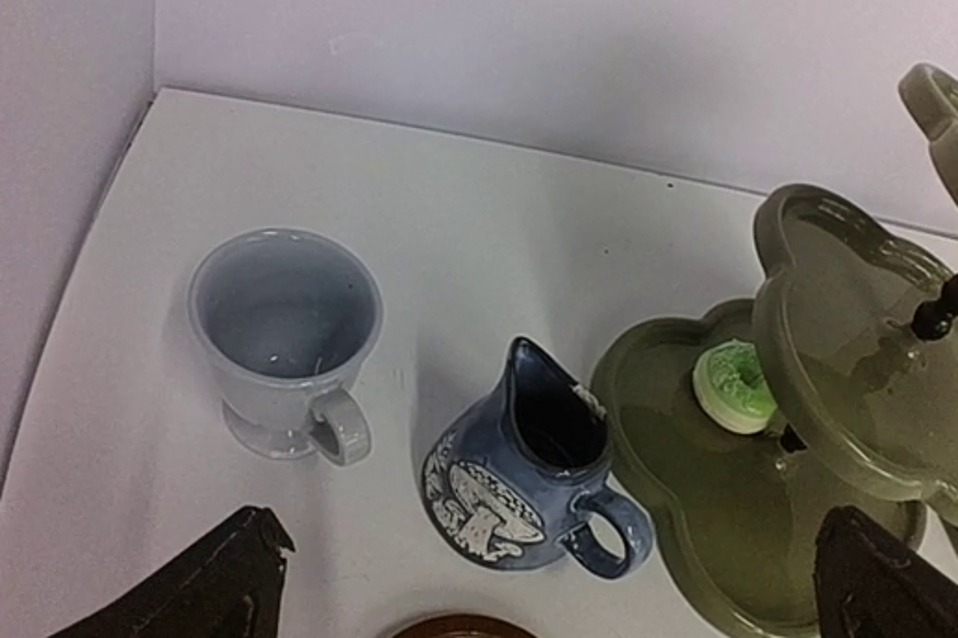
Q1. Imagine arms parked at each side of the frame. Which arm, right or left, would need to stretch less to reach the green donut @ 736,386? Return JSON.
A1. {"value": "right"}

Q2. Scanning upward from the bottom edge of the image, which of the pale blue cup @ 284,331 or the blue jug @ 517,470 do you hit first? Return JSON.
A2. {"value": "the blue jug"}

Q3. Under the rule 'ignore the blue jug @ 517,470 unless it is the nearer of it and the green donut @ 736,386 to the lens', is the blue jug @ 517,470 ignored? Return JSON.
A3. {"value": "no"}

Q4. Which way should a virtual pan shift the view, right or left, so that the green donut @ 736,386 drifts toward the edge? Return JSON.
A4. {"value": "left"}

Q5. If I'm looking into the lens and want the pale blue cup @ 284,331 moved next to the blue jug @ 517,470, do I move it to my right or left? Return JSON.
A5. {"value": "left"}

Q6. Would the blue jug @ 517,470 have to move leftward in the image to sit directly above or below the pale blue cup @ 284,331? Return JSON.
A6. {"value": "yes"}

